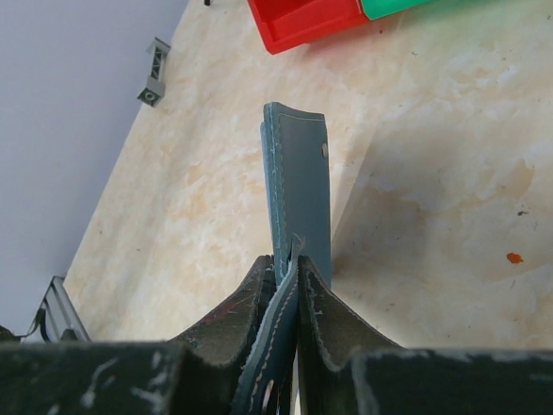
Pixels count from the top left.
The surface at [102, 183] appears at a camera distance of 77 cm.
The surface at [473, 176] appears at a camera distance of 21 cm.
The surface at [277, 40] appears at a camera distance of 36 cm.
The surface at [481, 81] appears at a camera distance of 23 cm.
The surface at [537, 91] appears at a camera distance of 20 cm.
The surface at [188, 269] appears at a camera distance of 40 cm.
